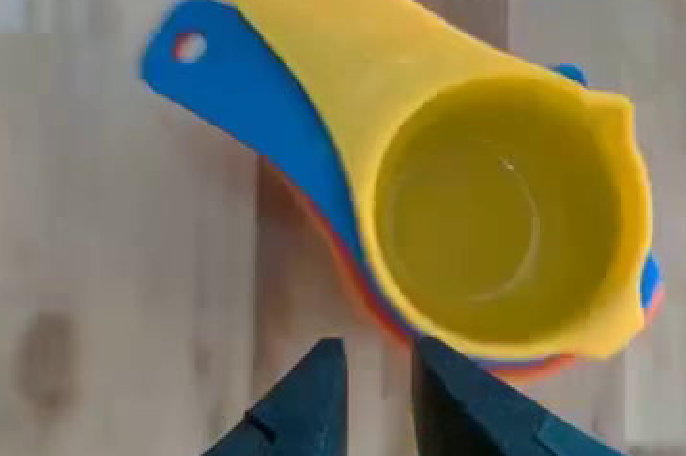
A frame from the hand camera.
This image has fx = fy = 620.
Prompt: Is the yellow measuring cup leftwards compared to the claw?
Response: No

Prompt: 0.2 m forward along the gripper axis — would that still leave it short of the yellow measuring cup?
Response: No

